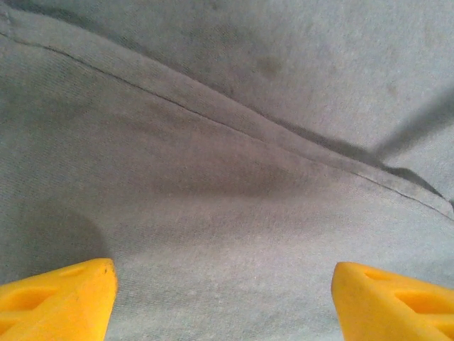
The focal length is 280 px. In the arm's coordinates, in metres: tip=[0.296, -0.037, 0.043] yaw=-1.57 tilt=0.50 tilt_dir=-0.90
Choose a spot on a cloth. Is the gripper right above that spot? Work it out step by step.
Cloth: at (224, 216)
Spot straight below the gripper: (196, 241)
Offset right in the image ≈ 0.013 m
Offset up in the image ≈ 0.010 m
Image right, in the arm's axes = (cos(yaw), sin(yaw)) = (cos(-1.57), sin(-1.57)) = (0.001, -1.000)
Image up, in the arm's axes = (-sin(yaw), cos(yaw)) = (1.000, 0.001)
Move = offset right * image right + offset up * image up = 0.013 * (0.001, -1.000) + 0.010 * (1.000, 0.001) = (0.010, -0.013) m
Goal = tip + move = (0.296, -0.037) + (0.010, -0.013) = (0.306, -0.050) m
Distance to move = sqrt(0.010^2 + (-0.013)^2) = 0.016 m
Lined up (within 0.02 m)? 0.016 < 0.02, so yes
